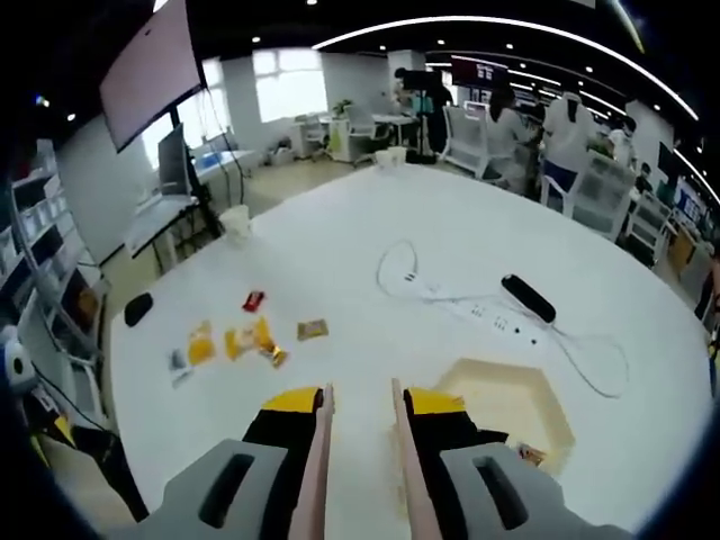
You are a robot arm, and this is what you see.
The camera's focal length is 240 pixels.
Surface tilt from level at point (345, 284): 0°
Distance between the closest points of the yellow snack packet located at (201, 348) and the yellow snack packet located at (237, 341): 0.02 m
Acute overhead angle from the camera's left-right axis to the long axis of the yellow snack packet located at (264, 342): 52°
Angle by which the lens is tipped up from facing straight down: 49°
